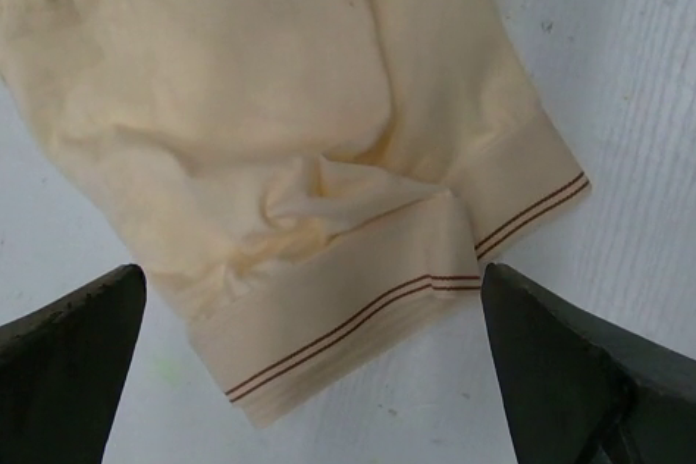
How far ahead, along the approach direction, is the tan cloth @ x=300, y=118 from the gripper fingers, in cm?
9.0
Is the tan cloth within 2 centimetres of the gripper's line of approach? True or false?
False.
